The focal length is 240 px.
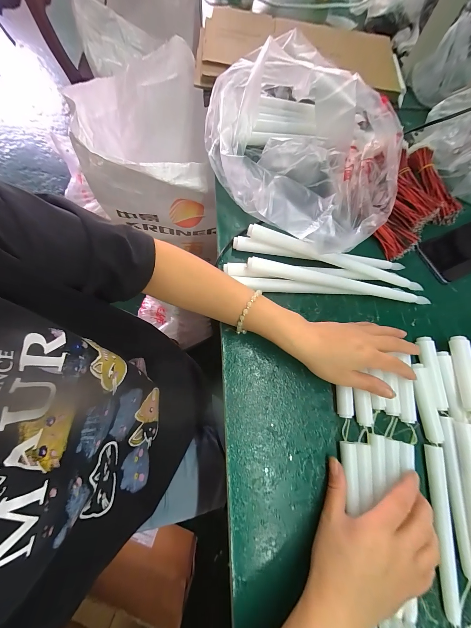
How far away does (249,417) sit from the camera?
0.277 m

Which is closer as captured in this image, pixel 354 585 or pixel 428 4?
pixel 354 585

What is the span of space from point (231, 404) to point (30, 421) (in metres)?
0.183

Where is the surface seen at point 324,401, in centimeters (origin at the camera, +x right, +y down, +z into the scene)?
(10.8, 10.6, 28.8)

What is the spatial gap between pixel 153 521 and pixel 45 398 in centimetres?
34.0

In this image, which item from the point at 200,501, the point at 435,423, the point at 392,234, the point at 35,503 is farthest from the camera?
the point at 200,501

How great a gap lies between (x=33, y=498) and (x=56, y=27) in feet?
5.710

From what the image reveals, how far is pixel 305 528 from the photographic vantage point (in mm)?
246

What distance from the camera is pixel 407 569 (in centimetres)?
20.5

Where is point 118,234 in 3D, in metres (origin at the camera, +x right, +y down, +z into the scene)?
(-0.112, -0.076, 0.228)

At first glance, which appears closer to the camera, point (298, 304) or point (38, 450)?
point (38, 450)

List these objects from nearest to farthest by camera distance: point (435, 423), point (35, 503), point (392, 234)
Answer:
point (35, 503), point (435, 423), point (392, 234)

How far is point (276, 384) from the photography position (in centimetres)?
29.2

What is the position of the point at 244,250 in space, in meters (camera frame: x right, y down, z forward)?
(0.013, -0.092, 0.347)

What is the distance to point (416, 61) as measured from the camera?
0.443 meters

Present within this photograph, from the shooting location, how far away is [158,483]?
38.5 centimetres

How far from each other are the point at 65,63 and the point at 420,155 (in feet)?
5.411

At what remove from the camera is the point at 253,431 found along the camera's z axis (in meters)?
0.272

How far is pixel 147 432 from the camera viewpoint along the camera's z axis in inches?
14.98

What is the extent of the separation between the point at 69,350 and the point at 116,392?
100 mm

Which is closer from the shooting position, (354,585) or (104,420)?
(354,585)

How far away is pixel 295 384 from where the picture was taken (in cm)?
29.4

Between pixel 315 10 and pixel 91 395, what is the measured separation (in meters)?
0.780
